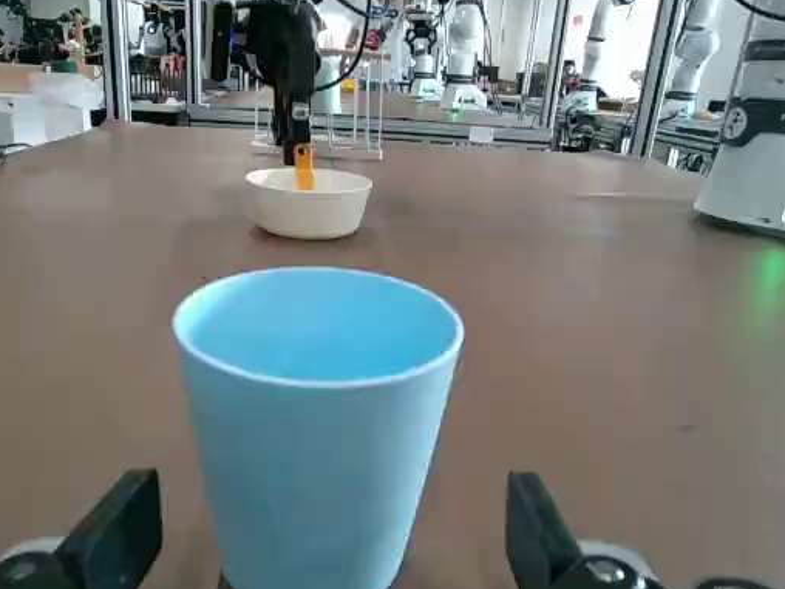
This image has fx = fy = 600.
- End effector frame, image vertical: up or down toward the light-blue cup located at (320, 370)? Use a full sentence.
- In the wrist camera image, pointing straight at the light-blue cup located at (320, 370) requires the gripper to move up.
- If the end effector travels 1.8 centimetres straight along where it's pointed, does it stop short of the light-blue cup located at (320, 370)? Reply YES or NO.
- YES.
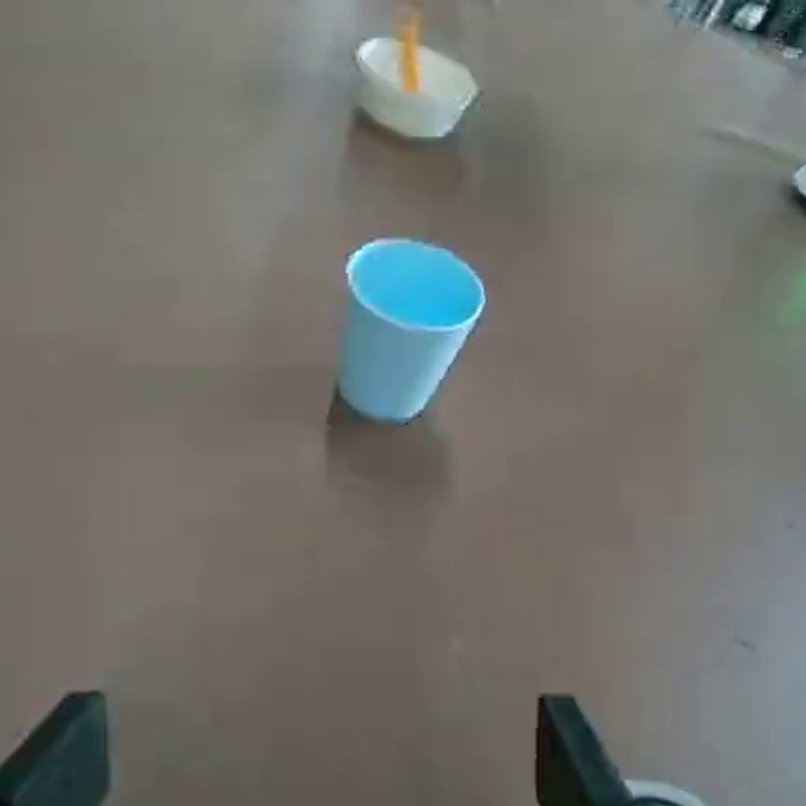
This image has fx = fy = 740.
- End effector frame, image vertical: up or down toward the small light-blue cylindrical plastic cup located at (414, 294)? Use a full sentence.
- In the wrist camera image, pointing straight at the small light-blue cylindrical plastic cup located at (414, 294) requires the gripper to move up.
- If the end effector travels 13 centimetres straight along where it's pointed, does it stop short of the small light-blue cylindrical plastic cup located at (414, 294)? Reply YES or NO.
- YES.
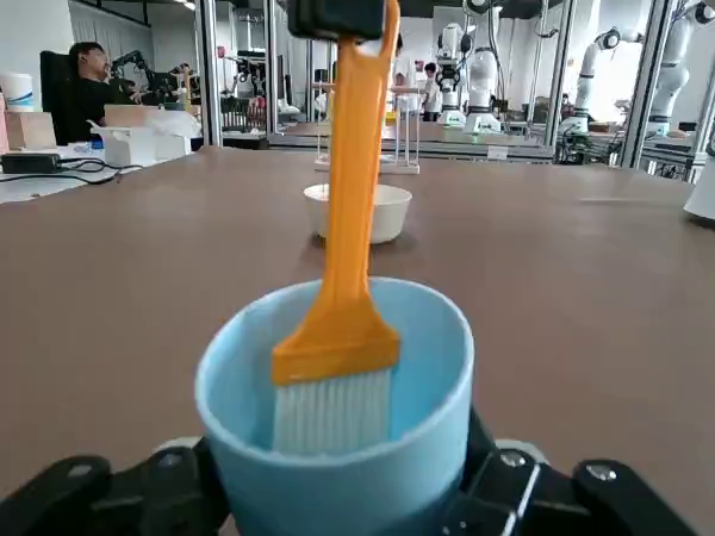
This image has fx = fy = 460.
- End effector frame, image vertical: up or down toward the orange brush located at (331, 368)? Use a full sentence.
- In the wrist camera image, pointing straight at the orange brush located at (331, 368) requires the gripper to move up.
